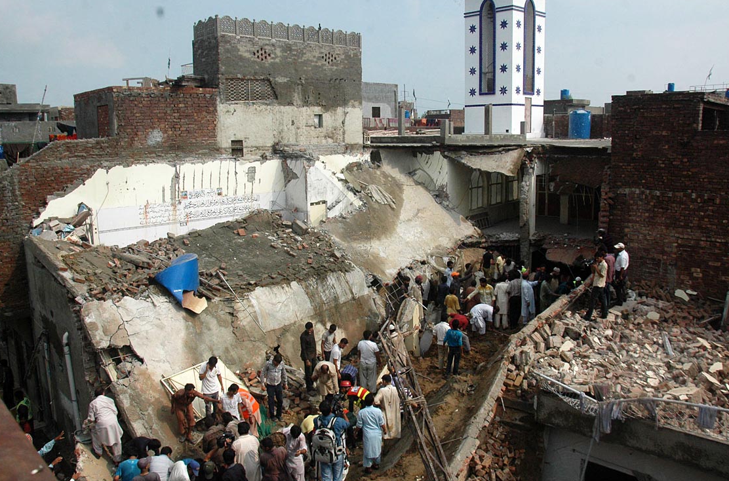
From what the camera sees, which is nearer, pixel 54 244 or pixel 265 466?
pixel 265 466

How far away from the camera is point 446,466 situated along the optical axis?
7.16 meters

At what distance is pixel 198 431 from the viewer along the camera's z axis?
29.0 feet

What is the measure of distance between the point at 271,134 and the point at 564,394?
10.0 metres

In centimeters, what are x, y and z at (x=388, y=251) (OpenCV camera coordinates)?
(62, 30, 1499)

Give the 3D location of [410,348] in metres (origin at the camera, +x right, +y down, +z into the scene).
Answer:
(0.94, 2.23, 11.97)

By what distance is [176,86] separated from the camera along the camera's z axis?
13741 mm

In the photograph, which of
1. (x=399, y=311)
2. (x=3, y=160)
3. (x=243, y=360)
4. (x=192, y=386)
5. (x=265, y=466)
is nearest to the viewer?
(x=265, y=466)

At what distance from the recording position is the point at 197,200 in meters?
13.8

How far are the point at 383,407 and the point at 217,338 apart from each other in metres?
3.68

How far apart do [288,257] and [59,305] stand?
186 inches

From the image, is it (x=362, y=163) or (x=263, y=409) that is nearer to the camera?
(x=263, y=409)

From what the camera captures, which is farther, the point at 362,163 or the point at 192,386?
the point at 362,163

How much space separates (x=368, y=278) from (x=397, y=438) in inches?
209

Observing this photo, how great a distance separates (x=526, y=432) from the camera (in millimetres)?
8644

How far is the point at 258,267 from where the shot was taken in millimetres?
12284

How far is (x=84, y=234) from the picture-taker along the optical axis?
11.9 meters

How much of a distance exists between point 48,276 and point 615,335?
33.6ft

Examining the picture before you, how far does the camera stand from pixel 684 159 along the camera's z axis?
1215cm

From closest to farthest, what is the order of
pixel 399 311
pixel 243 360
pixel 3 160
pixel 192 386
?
pixel 192 386 < pixel 243 360 < pixel 399 311 < pixel 3 160

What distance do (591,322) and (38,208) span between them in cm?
1094

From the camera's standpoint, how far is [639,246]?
13.0m

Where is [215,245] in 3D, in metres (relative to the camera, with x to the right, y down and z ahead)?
(-3.37, 0.11, 13.04)
